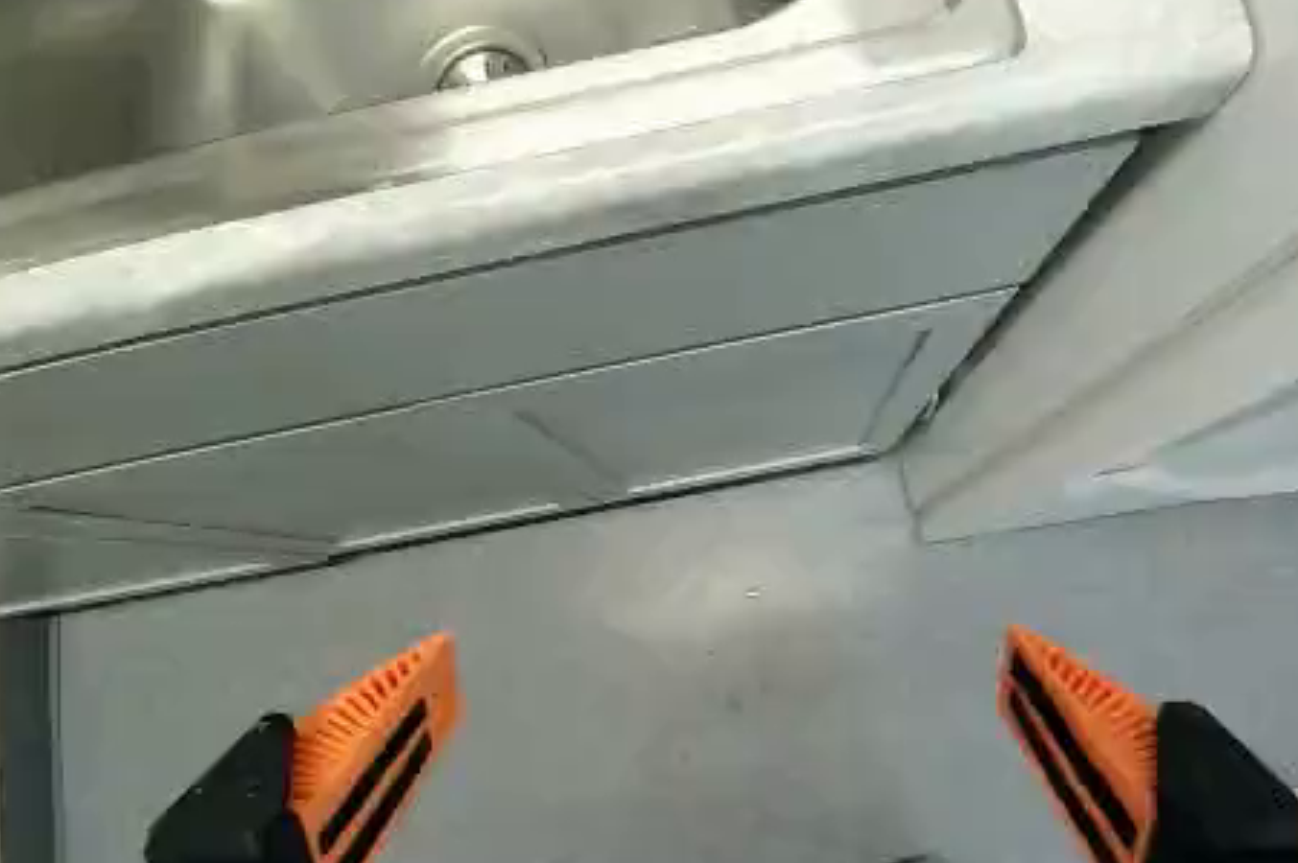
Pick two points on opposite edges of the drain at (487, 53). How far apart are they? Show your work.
Actual span ≈ 8.1 cm
Opposite edges: (428, 70), (525, 43)
Span in the image = √((525 - 428)² + (70 - 43)²) = 101 px
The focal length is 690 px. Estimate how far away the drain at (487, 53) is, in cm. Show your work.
Distance = focal length × actual span / span in the image = 690 × 8.1 / 101 = 55.3 cm
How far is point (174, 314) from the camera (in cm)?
33.0
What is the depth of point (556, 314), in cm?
40.5
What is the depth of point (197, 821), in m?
0.106
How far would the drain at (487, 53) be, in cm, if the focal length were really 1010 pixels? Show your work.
Distance = focal length × actual span / span in the image = 1010 × 8.1 / 101 = 81.0 cm
